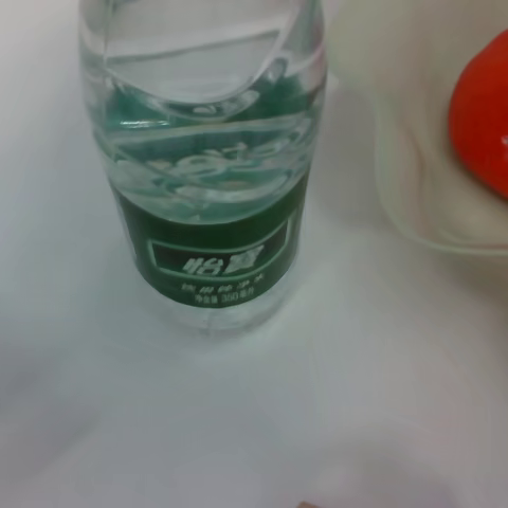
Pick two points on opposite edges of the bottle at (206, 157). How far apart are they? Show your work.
True size ≈ 5.5 cm
Opposite edges: (101, 157), (312, 157)
Size in the image = 312 - 101 = 211 px
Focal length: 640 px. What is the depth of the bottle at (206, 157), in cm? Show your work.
Distance from the camera = focal length · true size / size in the image = 640 · 5.5 / 211 = 16.7 cm
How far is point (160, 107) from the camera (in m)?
0.135
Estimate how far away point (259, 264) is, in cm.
19.0
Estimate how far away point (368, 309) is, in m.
0.236
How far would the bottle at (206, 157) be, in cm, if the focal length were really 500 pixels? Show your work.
Distance from the camera = focal length · true size / size in the image = 500 · 5.5 / 211 = 13.0 cm
